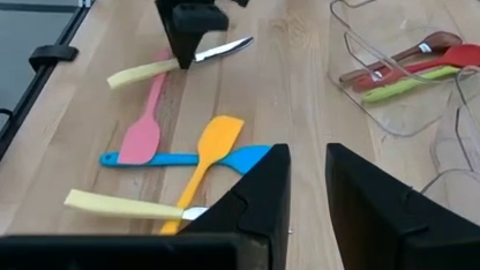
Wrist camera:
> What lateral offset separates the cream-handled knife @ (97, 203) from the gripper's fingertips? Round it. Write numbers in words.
left seventeen centimetres
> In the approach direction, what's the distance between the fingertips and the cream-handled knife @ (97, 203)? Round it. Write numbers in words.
twenty centimetres
